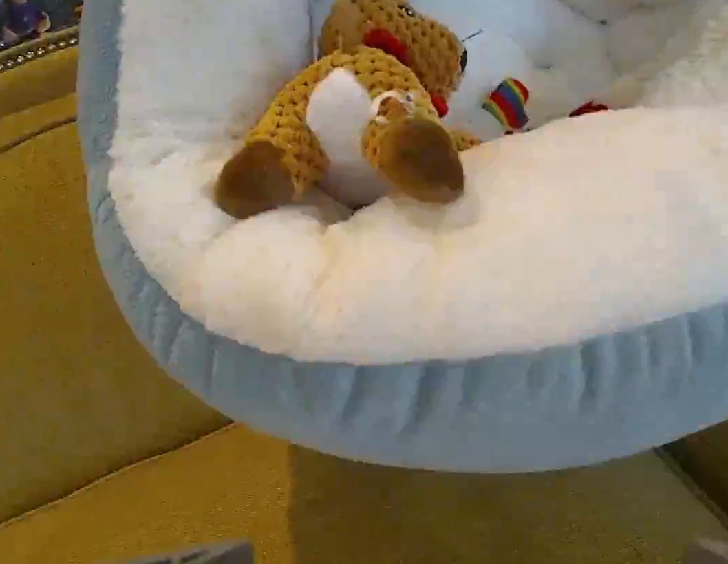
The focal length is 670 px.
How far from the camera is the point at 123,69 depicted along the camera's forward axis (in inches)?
11.05

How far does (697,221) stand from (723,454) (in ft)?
0.72

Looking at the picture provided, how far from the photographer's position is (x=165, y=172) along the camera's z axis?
26.6 cm

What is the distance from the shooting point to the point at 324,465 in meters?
0.41

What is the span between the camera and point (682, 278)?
219mm

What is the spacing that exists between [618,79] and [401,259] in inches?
15.63

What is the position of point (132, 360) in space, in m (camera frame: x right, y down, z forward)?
(-0.176, 0.057, 0.516)

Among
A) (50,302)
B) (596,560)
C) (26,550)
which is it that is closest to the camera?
(596,560)

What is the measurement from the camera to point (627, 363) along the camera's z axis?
216mm

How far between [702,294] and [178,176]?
0.648 ft

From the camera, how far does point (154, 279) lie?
0.25 meters

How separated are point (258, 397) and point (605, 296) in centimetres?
12.2

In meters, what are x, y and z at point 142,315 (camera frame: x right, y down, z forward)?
(-0.082, 0.011, 0.255)

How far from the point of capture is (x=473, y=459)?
0.23m

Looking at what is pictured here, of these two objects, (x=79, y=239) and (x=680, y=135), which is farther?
(x=79, y=239)

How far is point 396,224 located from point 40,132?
0.42 meters

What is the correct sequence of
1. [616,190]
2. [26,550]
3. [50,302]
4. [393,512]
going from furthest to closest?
[50,302]
[26,550]
[393,512]
[616,190]

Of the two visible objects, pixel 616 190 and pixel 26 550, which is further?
pixel 26 550

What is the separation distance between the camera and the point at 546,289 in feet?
0.70

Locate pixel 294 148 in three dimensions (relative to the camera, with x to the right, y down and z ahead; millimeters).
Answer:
(-27, -51, 263)

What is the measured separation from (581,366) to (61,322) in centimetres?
42.0

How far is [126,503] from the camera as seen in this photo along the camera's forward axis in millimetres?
455

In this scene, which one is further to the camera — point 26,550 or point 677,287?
point 26,550
